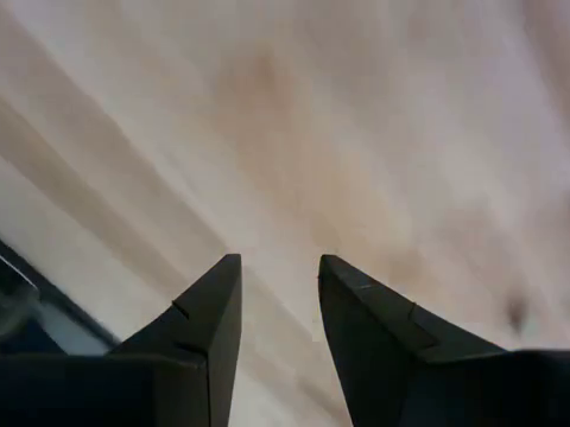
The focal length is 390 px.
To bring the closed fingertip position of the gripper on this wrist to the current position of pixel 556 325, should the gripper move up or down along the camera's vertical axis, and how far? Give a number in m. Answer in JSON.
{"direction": "down", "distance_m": 0.047}

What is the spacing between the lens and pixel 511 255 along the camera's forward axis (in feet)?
0.72

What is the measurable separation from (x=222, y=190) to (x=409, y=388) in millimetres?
173

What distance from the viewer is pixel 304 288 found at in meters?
0.25

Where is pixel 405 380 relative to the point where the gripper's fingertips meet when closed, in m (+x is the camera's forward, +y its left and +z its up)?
(-0.045, -0.018, -0.009)

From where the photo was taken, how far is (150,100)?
0.654 feet

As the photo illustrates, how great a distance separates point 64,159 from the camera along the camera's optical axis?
22.4 cm

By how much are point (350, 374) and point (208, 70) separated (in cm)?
15.6

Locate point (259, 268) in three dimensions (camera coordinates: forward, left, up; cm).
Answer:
(24.7, 1.7, -3.5)

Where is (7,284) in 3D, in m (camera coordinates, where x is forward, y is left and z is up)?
(0.257, 0.196, -0.050)

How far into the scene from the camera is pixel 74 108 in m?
0.21

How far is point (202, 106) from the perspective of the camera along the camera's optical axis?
198 mm

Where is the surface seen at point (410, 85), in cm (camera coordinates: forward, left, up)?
(18.2, -5.7, 5.8)

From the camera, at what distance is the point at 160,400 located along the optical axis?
3.5cm

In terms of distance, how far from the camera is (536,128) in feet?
0.61

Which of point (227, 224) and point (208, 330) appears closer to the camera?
point (208, 330)

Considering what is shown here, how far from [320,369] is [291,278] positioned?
8.6 centimetres

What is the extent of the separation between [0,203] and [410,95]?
26.4cm

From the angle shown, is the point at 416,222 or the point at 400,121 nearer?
the point at 400,121

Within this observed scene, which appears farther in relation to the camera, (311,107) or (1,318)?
(1,318)

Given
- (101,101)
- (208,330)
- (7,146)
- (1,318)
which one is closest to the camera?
(208,330)

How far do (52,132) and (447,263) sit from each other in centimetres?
24.0

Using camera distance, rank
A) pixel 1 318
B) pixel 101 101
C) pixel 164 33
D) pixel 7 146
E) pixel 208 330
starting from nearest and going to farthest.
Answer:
pixel 208 330 < pixel 164 33 < pixel 101 101 < pixel 7 146 < pixel 1 318

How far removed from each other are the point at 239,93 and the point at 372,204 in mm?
92

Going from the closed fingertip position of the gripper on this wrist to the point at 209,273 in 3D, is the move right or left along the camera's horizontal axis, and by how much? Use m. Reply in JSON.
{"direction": "left", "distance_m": 0.019}

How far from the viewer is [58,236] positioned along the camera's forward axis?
0.26 meters

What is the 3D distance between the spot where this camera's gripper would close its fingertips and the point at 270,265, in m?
0.14
